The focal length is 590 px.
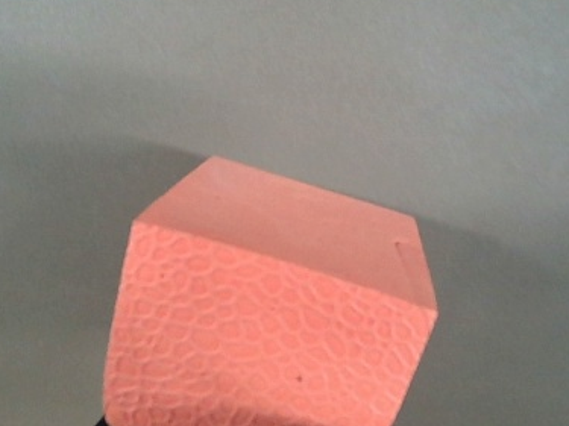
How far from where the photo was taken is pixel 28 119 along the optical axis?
22.2 centimetres

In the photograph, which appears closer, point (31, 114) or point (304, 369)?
point (304, 369)

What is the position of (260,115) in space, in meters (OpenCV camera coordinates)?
(-0.009, -0.036, 0.218)

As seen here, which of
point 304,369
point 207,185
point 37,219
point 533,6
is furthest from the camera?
point 37,219

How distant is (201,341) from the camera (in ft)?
0.347

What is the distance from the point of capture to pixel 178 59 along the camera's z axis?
21.5 centimetres

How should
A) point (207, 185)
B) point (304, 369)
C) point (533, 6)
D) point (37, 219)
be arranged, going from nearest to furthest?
point (304, 369) → point (207, 185) → point (533, 6) → point (37, 219)

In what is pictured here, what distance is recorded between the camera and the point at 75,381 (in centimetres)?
24.5

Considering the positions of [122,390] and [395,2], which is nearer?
[122,390]

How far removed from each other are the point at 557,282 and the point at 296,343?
16.2 centimetres

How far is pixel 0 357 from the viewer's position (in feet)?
0.799

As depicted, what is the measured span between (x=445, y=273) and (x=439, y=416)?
6.1 centimetres

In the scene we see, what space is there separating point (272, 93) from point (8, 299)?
135mm

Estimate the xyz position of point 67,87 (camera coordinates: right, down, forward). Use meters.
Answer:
(-0.081, -0.047, 0.219)

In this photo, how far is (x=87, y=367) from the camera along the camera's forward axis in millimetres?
243

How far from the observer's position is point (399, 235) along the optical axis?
14.7 cm

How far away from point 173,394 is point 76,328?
0.474 feet

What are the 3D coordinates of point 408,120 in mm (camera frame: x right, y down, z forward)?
(46, -34, 217)

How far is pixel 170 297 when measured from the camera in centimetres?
10.4

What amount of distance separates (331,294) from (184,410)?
0.037 meters

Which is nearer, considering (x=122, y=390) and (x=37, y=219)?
(x=122, y=390)

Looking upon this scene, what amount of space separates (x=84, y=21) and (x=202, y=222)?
140mm

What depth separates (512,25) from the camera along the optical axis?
20.8cm
